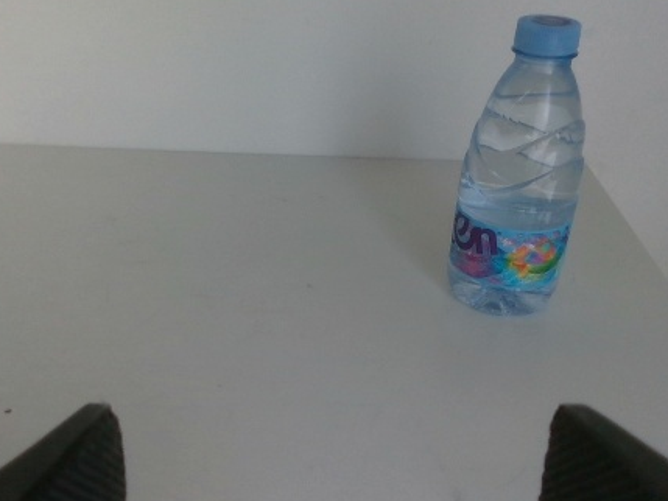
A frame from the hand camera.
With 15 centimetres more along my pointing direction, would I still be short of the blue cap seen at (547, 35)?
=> yes
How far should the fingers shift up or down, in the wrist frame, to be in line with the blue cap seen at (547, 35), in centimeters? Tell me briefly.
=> Approximately 5.6 centimetres up.
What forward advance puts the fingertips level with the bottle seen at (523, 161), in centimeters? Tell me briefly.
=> Approximately 27.4 centimetres.
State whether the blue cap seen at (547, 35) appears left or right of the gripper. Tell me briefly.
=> For the blue cap seen at (547, 35), it's right.
